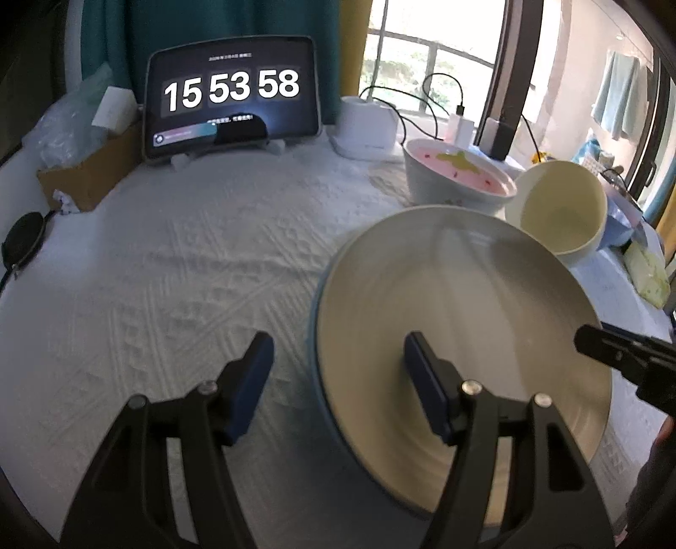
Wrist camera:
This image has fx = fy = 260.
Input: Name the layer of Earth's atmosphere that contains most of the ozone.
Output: The stratosphere
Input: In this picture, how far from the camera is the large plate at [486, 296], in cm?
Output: approx. 15.8 cm
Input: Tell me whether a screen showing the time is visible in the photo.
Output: Yes, a screen at the back of the table shows the time.
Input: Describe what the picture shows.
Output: Black gripper fingers reach toward a large beige plate on a table with a white textured cover, with bowls, a digital clock display and a window behind.
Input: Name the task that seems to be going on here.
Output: Handling or arranging dishes
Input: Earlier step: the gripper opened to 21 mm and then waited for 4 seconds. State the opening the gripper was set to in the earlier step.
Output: The gripper was opened to 21 mm.
